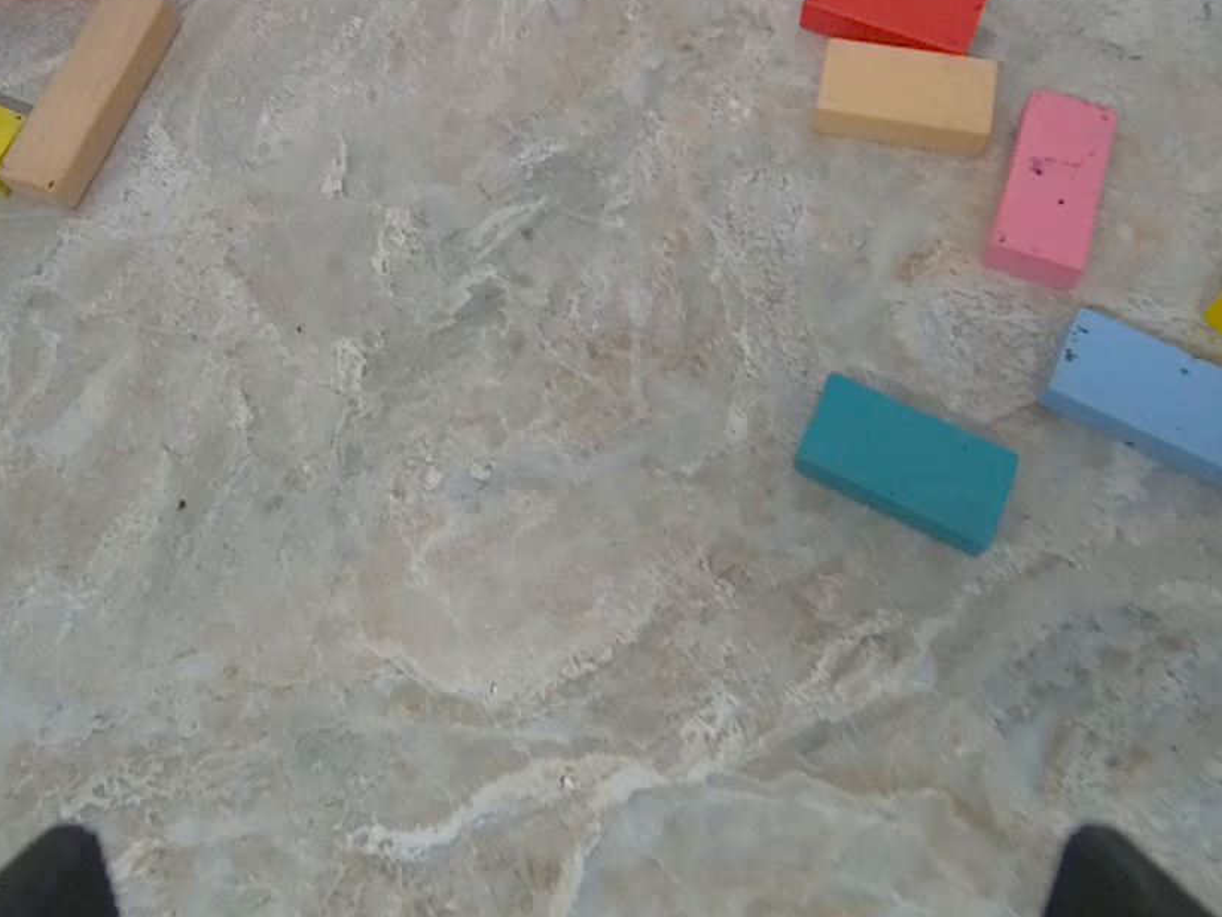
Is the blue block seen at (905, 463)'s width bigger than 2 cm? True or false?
true
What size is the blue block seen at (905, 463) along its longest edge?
approximately 6.0 cm
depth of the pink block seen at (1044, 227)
approximately 32.8 cm
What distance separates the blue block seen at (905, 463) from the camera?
approximately 30.4 cm
